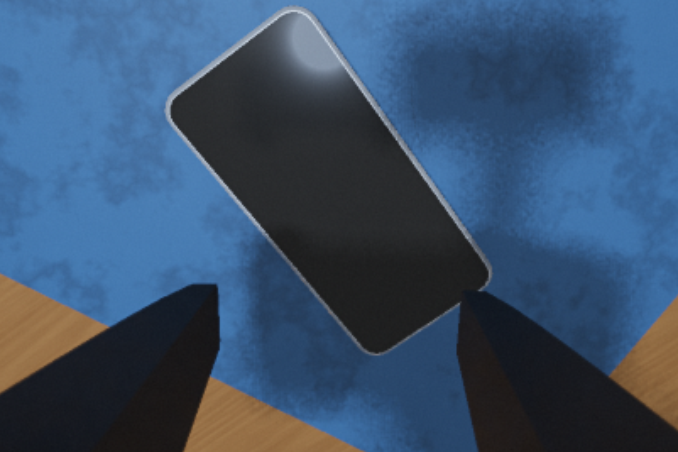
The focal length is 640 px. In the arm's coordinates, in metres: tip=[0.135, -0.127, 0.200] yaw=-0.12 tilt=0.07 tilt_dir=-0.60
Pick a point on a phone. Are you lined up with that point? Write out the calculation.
Phone: at (328, 181)
Where the gripper would land: (331, 190)
Error right in the picture ≈ -0.001 m
Error up in the picture ≈ 0.004 m
Picture right, in the arm's axes = (cos(yaw), sin(yaw)) = (cos(-0.12), sin(-0.12)) = (0.993, -0.120)
Picture up, in the arm's axes = (-sin(yaw), cos(yaw)) = (0.120, 0.993)
Move = error right × picture right + error up × picture up = -0.001 × (0.993, -0.120) + 0.004 × (0.120, 0.993) = (-0.001, 0.004) m
New position = tip + move = (0.135, -0.127) + (-0.001, 0.004) = (0.134, -0.123) m
Distance to move = √((-0.001)² + 0.004²) = 0.004 m
Lined up (within 0.02 m)? 0.004 < 0.02, so yes
